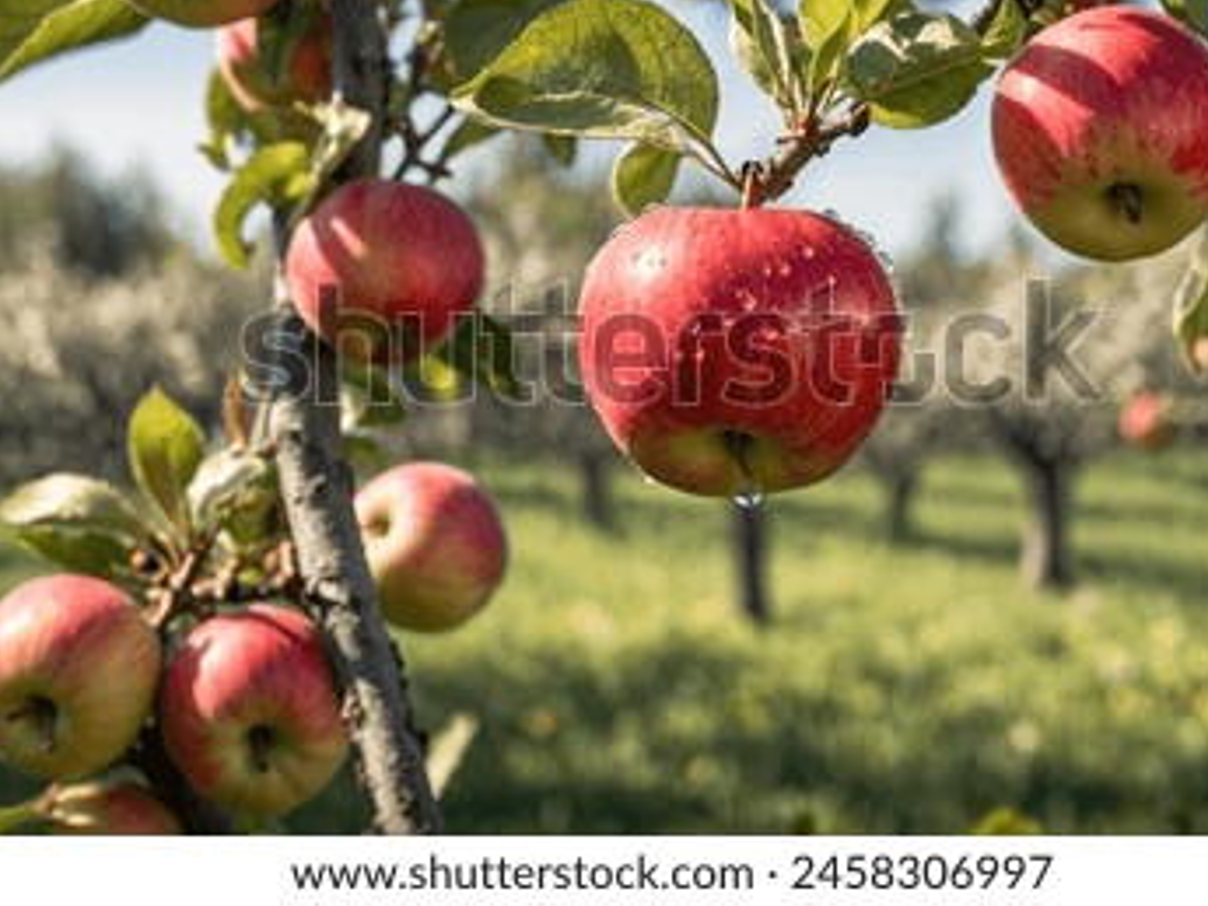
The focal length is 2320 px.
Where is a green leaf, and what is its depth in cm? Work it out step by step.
Position in the image: (600, 78)
Endpoints: (456, 89), (716, 82)
Size in pixels = sqrt((716 - 456)**2 + (89 - 82)**2) = 260 px
Physical size ~ 6.3 cm
Distance from the camera = focal length * physical size / size in pixels = 2320 * 6.3 / 260 = 56.2 cm
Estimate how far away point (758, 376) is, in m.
0.54
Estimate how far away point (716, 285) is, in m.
0.53
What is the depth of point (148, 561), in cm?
79.2
